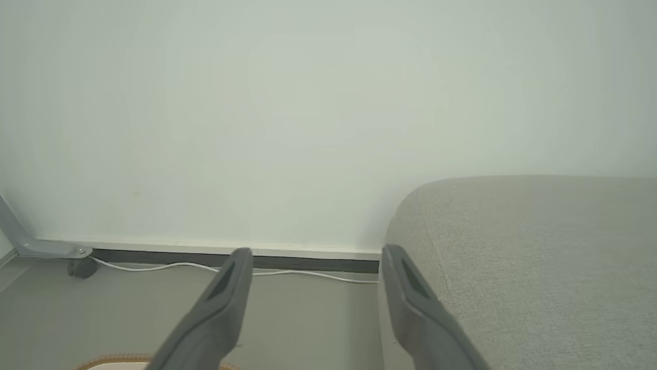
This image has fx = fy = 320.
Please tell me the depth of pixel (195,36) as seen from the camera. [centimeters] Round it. 59 centimeters
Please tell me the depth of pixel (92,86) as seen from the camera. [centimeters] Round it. 64 centimeters
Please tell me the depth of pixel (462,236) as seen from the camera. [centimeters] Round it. 39 centimeters
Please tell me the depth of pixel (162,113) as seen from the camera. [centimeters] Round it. 66 centimeters
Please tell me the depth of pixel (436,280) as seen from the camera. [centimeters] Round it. 35 centimeters
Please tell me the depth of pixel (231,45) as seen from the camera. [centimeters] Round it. 59 centimeters
